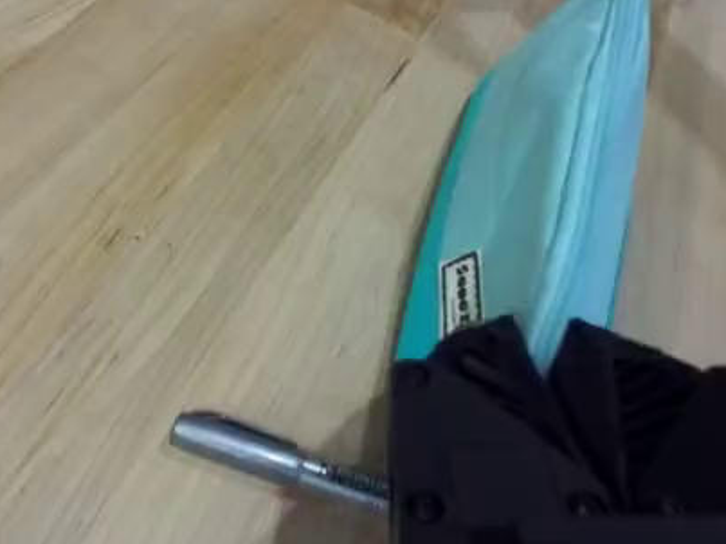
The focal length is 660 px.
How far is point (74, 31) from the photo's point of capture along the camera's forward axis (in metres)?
0.303

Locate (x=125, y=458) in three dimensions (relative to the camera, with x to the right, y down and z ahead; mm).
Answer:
(-78, 61, 216)

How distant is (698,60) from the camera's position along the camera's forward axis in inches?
17.43

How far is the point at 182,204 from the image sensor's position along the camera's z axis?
0.272 m

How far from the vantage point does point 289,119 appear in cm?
31.1

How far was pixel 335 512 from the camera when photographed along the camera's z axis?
0.739 feet

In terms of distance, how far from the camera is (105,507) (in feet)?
0.680

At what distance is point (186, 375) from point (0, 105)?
0.139m

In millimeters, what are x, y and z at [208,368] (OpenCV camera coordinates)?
(-56, 35, 239)

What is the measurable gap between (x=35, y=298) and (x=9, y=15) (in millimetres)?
144

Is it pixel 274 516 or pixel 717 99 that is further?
pixel 717 99

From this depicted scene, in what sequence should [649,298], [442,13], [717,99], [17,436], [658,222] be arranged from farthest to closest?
[717,99], [442,13], [658,222], [649,298], [17,436]

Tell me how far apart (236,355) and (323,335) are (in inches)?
1.37

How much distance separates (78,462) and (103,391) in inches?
0.96

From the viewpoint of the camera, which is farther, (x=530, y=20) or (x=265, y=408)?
(x=530, y=20)

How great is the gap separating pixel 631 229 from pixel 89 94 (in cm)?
26.8

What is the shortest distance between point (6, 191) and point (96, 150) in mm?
38

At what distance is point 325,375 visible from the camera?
250mm

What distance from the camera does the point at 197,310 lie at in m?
0.249

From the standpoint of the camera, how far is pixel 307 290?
267 millimetres

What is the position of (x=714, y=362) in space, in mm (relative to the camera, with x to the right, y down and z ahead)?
(167, 43, 307)

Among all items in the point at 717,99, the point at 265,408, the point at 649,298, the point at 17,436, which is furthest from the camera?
the point at 717,99

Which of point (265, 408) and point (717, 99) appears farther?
point (717, 99)
